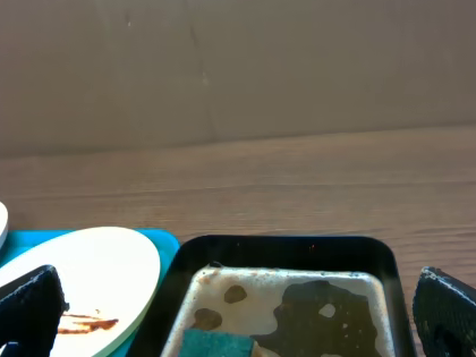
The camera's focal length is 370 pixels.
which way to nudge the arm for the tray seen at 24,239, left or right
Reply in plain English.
The lateral correction needed for the tray seen at 24,239 is to the left.
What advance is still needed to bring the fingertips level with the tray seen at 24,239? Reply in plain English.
Looking down the gripper's axis, the fingertips are behind the tray seen at 24,239 by 11.4 inches.
